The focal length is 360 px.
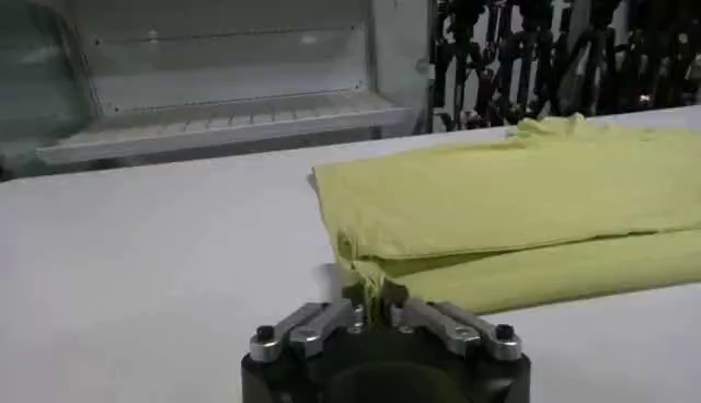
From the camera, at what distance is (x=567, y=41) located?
1.323 metres

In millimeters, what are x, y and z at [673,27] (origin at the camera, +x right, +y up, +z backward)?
(1093, 606, -1226)

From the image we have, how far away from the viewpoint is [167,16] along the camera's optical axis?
0.987 metres

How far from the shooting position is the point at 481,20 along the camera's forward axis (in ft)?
3.525

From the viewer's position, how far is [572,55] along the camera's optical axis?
1.332 metres

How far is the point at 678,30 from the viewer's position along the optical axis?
4.007 feet

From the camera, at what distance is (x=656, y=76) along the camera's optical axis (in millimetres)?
1239

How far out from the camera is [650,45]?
1.226 meters

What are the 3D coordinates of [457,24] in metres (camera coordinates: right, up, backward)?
(0.324, 0.556, -1.102)

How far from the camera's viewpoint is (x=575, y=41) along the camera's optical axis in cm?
132.1

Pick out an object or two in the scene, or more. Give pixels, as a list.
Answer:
- cloth [370, 287]
